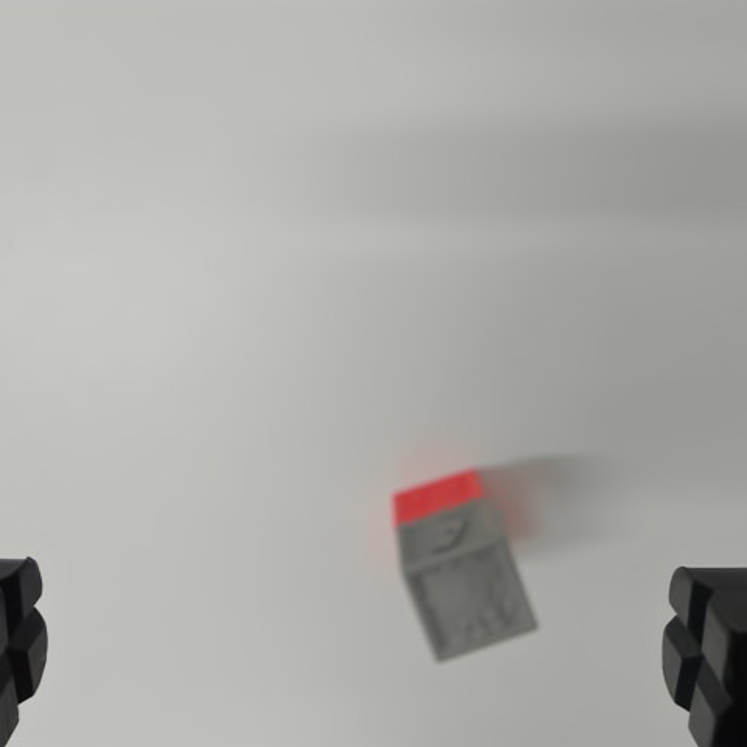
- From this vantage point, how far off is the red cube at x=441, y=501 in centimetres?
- Approximately 45.6 cm
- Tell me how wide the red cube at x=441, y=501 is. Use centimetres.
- Approximately 5.2 cm
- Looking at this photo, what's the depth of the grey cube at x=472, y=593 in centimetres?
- Approximately 38.8 cm
